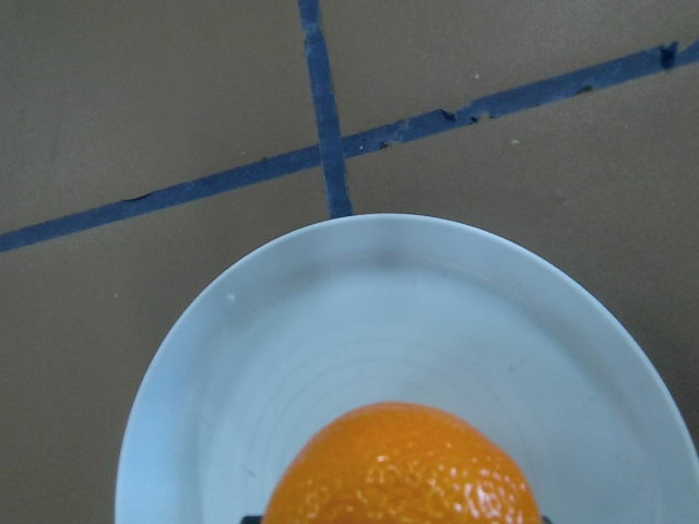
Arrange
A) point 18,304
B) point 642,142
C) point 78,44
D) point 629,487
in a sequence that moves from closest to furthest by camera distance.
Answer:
1. point 629,487
2. point 642,142
3. point 18,304
4. point 78,44

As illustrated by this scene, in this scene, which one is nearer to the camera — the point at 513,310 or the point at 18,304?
the point at 513,310

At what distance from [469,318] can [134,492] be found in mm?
138

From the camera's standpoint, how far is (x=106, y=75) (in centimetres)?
25.3

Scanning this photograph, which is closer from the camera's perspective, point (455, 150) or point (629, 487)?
point (629, 487)

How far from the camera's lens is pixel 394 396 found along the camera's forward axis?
175 mm

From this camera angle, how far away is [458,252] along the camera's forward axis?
0.169 m

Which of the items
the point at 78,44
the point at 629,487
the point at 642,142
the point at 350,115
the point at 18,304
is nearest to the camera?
the point at 629,487

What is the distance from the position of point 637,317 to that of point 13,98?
12.32 inches

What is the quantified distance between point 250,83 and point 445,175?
99 millimetres

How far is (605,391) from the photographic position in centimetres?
15.1

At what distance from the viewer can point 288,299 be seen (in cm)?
19.0

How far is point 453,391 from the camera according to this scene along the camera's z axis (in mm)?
169

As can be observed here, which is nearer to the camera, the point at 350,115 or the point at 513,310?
the point at 513,310

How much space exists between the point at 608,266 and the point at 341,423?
0.330 feet

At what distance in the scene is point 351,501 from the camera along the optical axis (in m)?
0.123

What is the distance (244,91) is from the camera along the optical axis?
226 millimetres

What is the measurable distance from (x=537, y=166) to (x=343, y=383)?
0.342 ft

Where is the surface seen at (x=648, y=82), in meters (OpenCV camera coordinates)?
(0.103, -0.062, 0.175)

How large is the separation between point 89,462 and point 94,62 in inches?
7.60

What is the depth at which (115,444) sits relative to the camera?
210mm

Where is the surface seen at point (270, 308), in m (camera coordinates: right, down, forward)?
(-0.030, 0.018, 0.191)

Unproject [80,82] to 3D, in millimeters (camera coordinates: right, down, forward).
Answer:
(-139, -91, 259)
